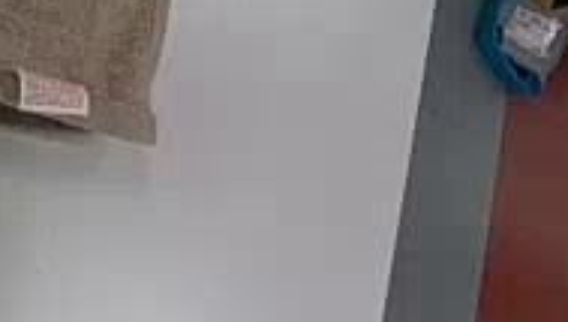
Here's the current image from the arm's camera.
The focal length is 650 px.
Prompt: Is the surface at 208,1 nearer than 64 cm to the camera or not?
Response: yes

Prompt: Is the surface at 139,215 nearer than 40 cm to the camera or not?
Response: yes

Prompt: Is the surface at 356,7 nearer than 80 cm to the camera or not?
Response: yes

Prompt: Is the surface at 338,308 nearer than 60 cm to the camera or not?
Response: yes

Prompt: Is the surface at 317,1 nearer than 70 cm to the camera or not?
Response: yes

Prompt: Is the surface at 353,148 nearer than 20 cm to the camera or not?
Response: no

